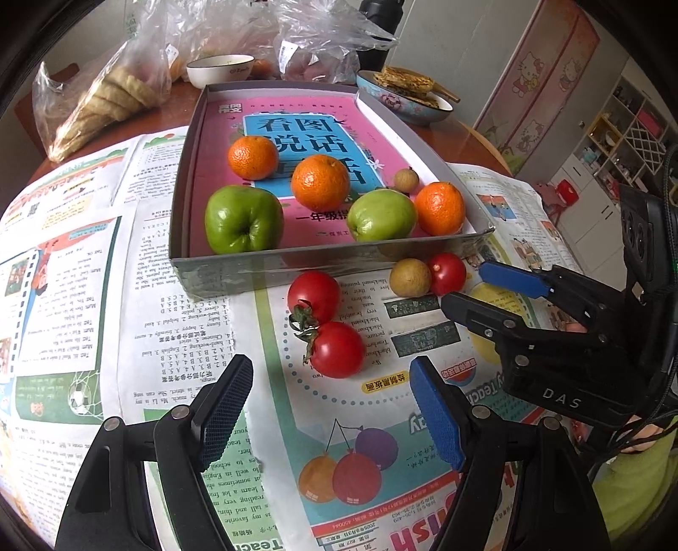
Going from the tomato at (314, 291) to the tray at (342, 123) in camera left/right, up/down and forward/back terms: 21 millimetres to the right, 207 millimetres up and 146 millimetres forward.
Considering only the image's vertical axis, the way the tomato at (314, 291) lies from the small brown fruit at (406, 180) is down.
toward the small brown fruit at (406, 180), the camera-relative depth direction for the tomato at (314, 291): farther
